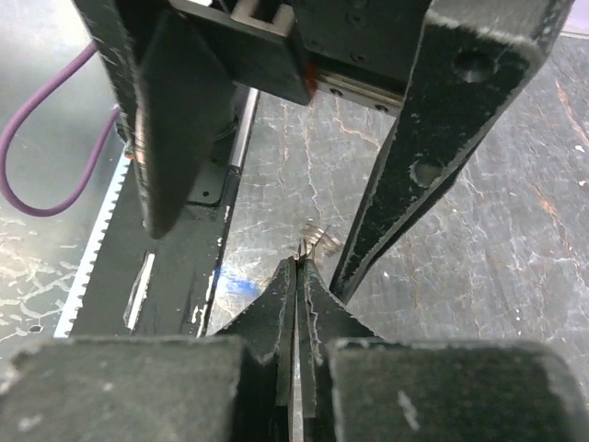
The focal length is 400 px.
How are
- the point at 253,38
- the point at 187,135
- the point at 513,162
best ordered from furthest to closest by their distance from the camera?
the point at 513,162
the point at 187,135
the point at 253,38

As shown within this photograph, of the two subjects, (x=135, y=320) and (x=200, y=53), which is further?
(x=135, y=320)

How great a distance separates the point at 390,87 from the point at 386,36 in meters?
0.04

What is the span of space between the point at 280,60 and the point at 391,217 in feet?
0.23

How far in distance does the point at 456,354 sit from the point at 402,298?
14.29 inches

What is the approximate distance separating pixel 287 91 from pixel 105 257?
0.960ft

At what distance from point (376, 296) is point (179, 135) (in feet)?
0.90

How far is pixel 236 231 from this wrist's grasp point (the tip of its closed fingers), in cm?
25.8

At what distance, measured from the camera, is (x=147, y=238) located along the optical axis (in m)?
0.39

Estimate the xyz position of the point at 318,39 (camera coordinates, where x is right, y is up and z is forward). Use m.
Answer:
(0.007, 0.052, 0.114)

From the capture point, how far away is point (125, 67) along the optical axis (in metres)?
0.13

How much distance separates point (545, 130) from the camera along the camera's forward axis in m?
0.46

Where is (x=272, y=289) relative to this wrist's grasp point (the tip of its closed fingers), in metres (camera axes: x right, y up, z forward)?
(-0.007, -0.002, -0.040)

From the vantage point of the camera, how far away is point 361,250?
0.418 ft

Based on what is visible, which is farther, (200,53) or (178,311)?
(178,311)

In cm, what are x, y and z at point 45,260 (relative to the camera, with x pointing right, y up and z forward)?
(-23.6, -3.7, 37.9)

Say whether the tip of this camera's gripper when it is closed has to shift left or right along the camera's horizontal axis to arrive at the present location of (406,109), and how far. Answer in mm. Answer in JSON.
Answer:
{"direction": "right", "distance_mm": 24}

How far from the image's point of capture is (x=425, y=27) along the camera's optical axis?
0.229 ft

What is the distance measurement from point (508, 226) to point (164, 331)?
0.36 meters

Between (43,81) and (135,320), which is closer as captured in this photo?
(135,320)

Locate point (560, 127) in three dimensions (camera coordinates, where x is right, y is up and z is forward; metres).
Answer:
(0.318, 0.112, 0.466)

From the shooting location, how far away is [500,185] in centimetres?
43.2

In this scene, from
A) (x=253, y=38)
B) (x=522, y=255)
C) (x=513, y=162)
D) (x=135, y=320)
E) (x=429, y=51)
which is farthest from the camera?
(x=513, y=162)

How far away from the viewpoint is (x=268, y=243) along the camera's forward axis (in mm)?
396

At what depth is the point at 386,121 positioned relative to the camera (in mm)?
460

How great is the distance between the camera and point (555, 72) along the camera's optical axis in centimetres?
50.1

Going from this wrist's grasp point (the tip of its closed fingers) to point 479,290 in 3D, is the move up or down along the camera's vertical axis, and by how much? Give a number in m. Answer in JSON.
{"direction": "down", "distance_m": 0.051}
